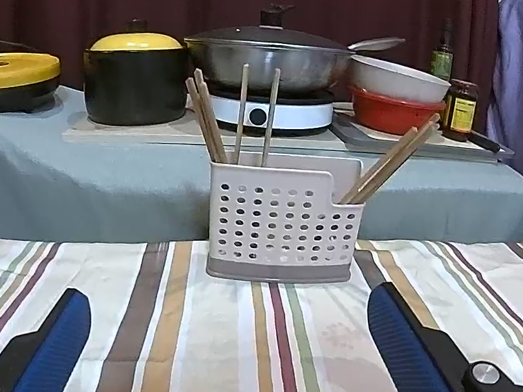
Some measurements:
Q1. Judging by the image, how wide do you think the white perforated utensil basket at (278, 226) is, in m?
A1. 0.182 meters

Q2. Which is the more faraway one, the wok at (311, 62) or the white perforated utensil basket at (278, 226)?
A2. the wok

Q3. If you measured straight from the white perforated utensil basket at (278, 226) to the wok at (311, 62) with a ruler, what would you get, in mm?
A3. 312 millimeters

